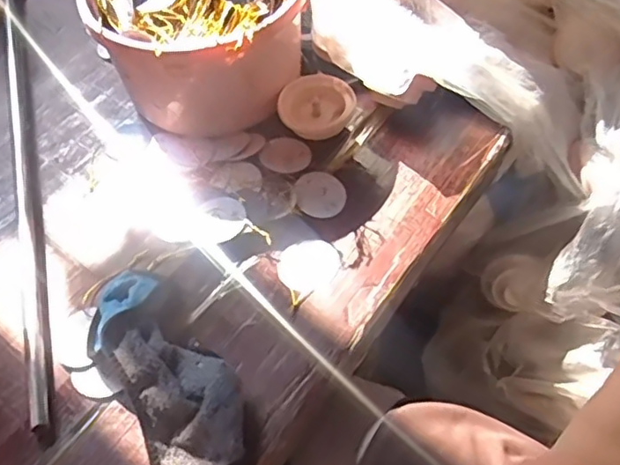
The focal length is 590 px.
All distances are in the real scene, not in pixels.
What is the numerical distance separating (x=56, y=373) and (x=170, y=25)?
1.054 ft

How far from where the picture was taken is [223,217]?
0.55 m

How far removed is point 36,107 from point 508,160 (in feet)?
1.76

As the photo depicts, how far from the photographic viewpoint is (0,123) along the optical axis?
67.5 cm

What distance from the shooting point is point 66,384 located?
1.594 ft

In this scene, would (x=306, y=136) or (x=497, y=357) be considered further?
(x=497, y=357)

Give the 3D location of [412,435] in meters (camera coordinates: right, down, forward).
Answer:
(0.084, 0.163, 0.490)

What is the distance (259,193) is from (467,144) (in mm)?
224

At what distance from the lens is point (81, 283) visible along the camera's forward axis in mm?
545

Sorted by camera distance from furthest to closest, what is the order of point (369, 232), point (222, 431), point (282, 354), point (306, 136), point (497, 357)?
point (497, 357)
point (306, 136)
point (369, 232)
point (282, 354)
point (222, 431)

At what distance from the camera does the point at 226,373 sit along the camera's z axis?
0.45 m

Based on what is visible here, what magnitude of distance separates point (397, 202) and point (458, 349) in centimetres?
26.0

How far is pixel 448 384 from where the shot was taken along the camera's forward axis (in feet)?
2.40

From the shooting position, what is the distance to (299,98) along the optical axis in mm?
622

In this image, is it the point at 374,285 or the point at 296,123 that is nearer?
the point at 374,285

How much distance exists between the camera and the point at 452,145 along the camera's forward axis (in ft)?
2.00

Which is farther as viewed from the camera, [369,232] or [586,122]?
[586,122]

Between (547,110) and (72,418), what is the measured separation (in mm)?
543

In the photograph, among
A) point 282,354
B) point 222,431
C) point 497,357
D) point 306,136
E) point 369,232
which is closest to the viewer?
point 222,431

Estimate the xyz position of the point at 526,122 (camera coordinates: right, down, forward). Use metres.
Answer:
(0.230, -0.117, 0.615)

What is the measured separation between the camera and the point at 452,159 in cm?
60.2

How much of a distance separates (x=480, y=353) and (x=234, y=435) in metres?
0.39

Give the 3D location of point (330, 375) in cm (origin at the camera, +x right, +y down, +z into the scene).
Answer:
(1.7, 11.3, 48.3)
